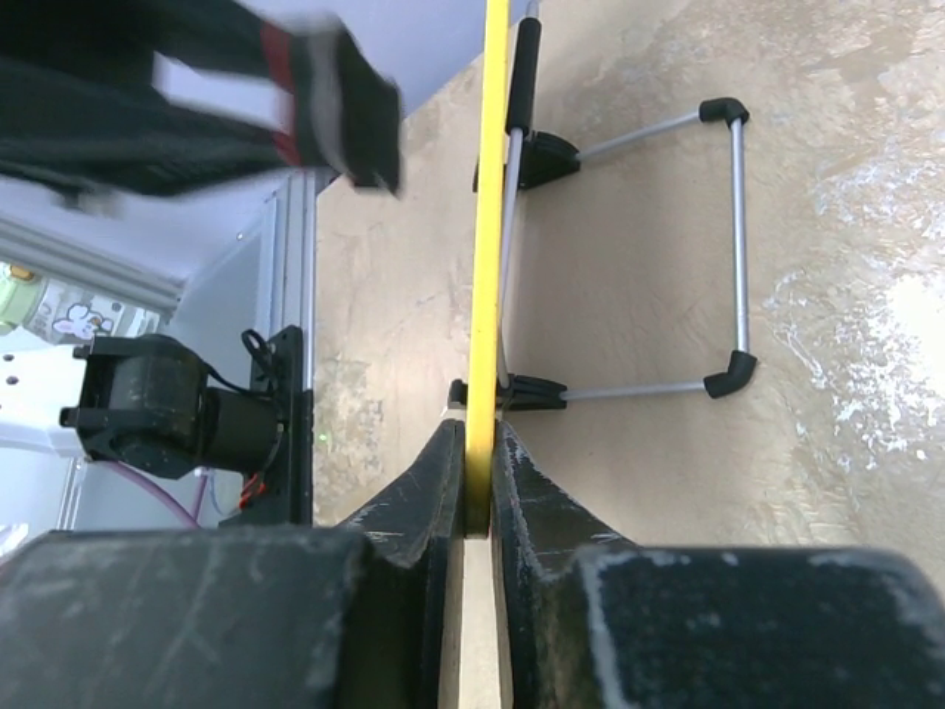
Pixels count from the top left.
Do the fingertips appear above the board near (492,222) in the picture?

no

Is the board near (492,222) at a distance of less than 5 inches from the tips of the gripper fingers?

yes

